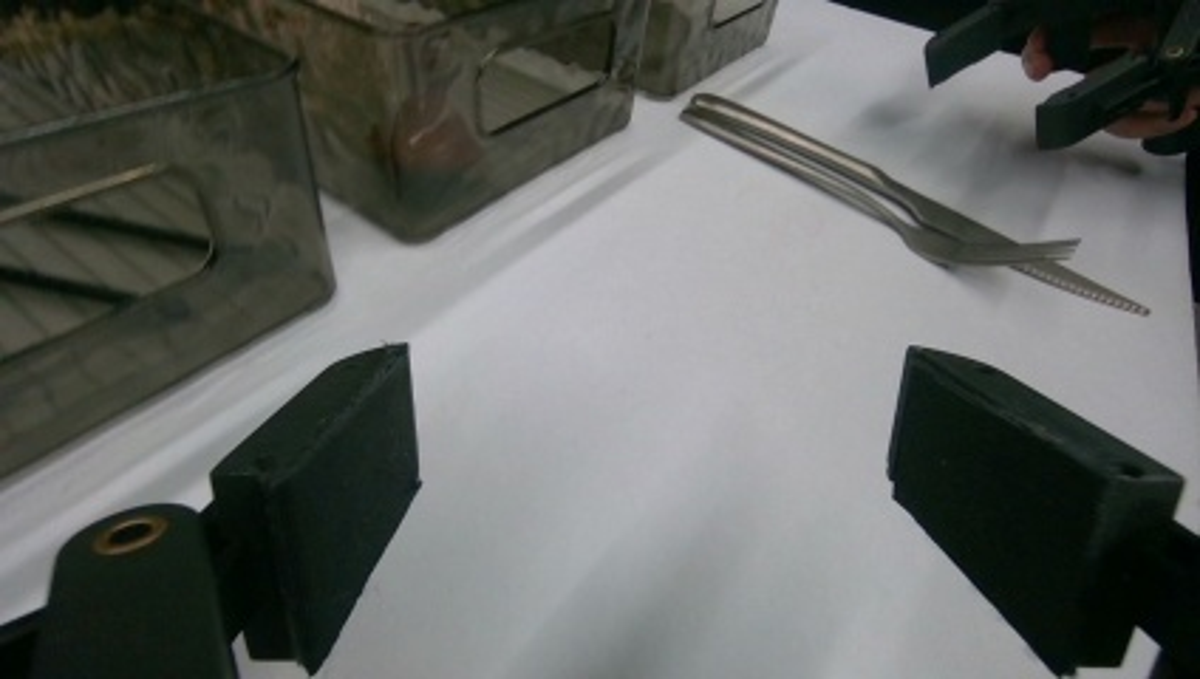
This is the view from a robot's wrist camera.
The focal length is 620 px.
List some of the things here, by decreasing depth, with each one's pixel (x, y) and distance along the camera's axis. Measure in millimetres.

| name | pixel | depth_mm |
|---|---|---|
| metal fork | [924, 224] | 282 |
| transparent gray plastic bin | [159, 207] | 224 |
| transparent gray plastic bin | [423, 114] | 199 |

